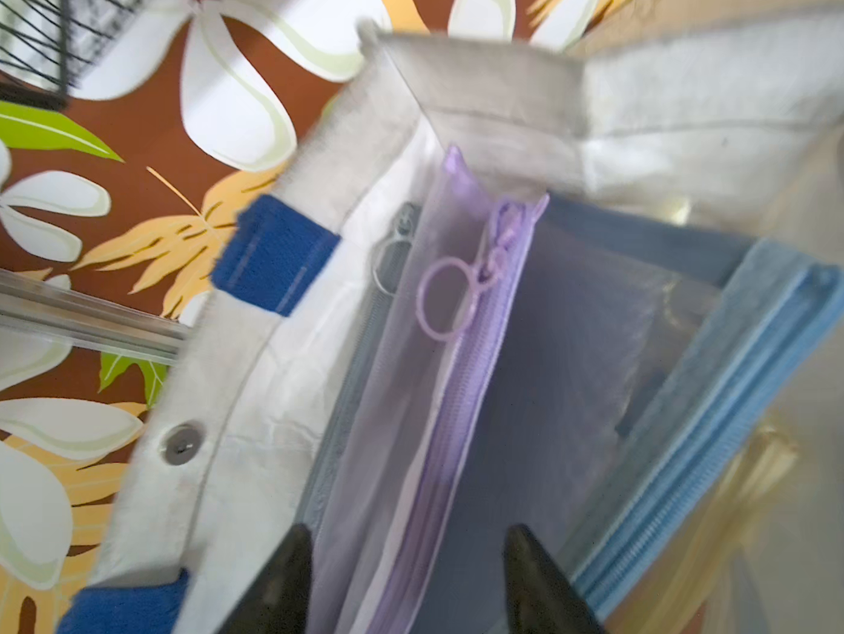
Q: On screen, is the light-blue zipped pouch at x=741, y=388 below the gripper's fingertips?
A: No.
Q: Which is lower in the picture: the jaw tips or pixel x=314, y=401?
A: The jaw tips are lower in the picture.
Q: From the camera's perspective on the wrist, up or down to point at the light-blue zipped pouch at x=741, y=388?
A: Up, in the camera frame.
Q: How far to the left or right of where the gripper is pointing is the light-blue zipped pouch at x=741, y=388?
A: Something like 63 mm right.
